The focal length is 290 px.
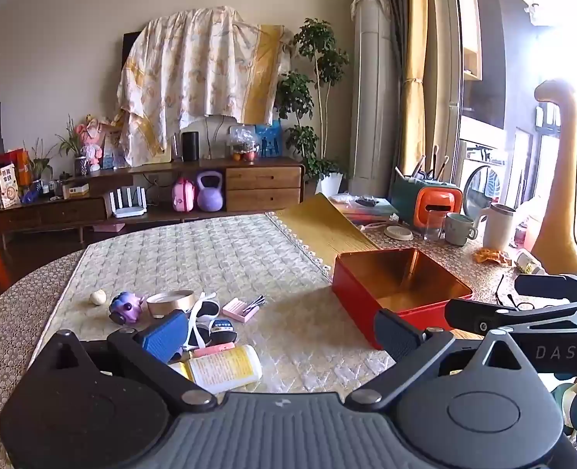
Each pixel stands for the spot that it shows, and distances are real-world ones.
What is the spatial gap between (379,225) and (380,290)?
0.347 metres

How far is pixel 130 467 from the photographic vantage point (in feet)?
0.108

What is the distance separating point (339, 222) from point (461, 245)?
36.7 centimetres

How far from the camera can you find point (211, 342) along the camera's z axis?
14.23 inches

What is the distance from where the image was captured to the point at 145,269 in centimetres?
53.9

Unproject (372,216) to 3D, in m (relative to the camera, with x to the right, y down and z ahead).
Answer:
(0.248, -0.055, 0.827)

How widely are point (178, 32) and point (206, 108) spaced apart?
0.646 m

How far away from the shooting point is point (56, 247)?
158.1 centimetres

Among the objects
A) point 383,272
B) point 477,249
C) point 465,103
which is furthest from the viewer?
point 465,103

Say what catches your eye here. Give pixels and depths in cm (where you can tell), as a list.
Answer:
- white bottle (227, 368): 27.8 cm
- cream ball (98, 296): 40.4 cm
- pink case (240, 310): 43.6 cm
- red tin box (397, 291): 52.7 cm
- gold-rimmed round tin (171, 302)
- purple toy (126, 306): 35.7 cm

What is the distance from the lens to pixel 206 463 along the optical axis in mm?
38

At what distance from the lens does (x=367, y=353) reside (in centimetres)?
35.8

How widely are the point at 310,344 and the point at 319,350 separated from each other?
17 millimetres

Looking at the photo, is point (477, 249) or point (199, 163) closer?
point (477, 249)

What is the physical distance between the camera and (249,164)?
6.125 feet

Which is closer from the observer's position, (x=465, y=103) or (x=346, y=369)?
(x=346, y=369)

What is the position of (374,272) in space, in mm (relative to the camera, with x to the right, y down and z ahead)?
(165, 72, 537)

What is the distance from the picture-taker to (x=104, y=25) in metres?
1.398
